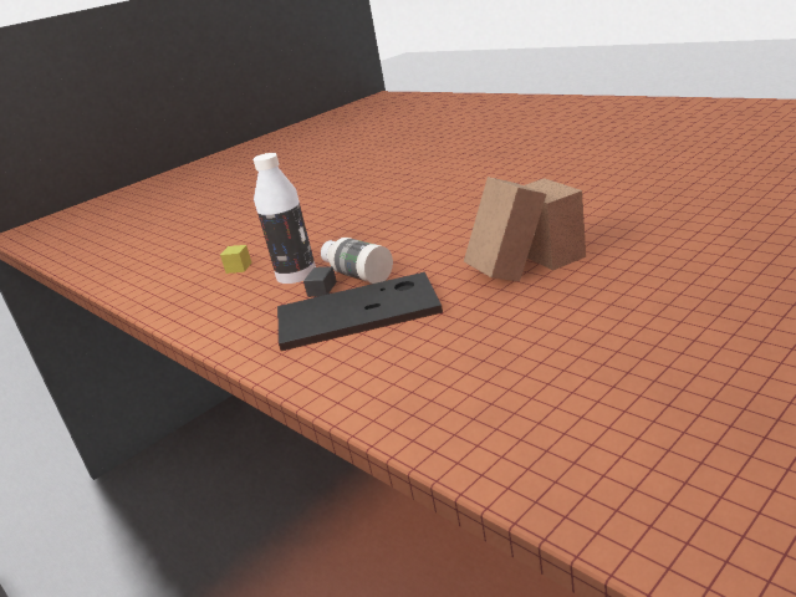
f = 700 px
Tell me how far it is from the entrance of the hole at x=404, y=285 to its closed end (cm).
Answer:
Approximately 0.6 cm.
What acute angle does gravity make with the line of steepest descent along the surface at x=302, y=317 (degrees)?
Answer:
Approximately 90°.
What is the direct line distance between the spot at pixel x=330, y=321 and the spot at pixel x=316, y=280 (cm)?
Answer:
Approximately 9.4 cm.
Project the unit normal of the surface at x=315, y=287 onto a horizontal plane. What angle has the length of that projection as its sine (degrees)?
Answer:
Approximately 90°.
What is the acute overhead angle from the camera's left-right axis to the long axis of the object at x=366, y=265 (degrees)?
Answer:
Approximately 46°.
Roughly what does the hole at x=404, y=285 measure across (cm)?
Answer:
Approximately 2.5 cm.
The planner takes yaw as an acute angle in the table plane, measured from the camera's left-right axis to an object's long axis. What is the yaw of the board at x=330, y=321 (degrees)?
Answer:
Approximately 10°.
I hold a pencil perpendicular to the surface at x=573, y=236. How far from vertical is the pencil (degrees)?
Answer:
Approximately 90°.
